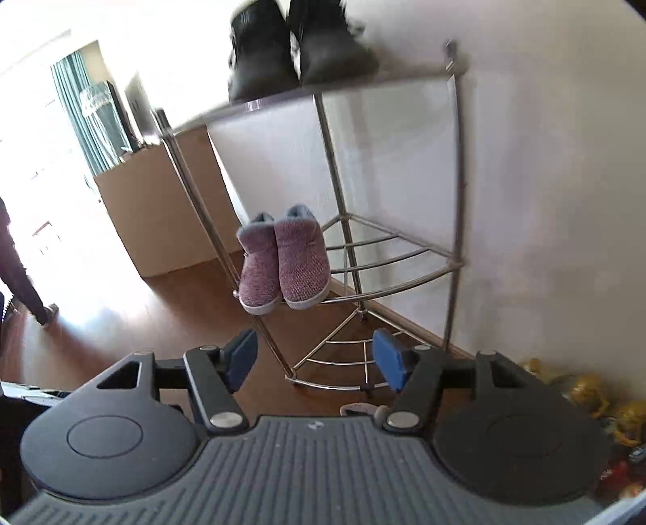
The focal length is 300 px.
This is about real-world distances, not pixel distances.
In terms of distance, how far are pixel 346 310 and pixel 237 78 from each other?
3.067ft

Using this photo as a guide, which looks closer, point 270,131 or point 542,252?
point 542,252

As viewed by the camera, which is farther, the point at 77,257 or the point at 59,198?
the point at 59,198

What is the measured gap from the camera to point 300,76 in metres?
0.371

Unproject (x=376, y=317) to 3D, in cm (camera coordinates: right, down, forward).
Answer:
(21.6, 19.7, 104.8)

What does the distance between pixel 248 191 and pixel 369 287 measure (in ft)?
2.322

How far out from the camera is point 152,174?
138.9 centimetres

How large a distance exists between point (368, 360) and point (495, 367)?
937mm

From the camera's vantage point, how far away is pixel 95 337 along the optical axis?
137.6 cm

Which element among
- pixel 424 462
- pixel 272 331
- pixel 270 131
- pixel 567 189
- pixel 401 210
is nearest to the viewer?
pixel 424 462

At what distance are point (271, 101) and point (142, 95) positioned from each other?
2.327 m

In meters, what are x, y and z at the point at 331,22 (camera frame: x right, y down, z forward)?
(0.025, -0.369, 0.361)

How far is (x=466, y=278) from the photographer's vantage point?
65.4 centimetres

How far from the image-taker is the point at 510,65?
32.4 centimetres

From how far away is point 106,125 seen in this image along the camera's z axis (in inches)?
106.51

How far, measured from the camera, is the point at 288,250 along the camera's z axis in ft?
2.048

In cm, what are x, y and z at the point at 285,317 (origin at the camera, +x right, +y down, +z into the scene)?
(-11.9, 22.5, 121.1)

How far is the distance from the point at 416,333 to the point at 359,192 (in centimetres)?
47.9

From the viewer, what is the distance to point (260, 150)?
105.8 centimetres

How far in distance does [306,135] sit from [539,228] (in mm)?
653

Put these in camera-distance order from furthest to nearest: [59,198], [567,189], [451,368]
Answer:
1. [59,198]
2. [567,189]
3. [451,368]

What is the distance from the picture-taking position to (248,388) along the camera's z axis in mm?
982

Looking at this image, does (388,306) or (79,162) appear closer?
(388,306)
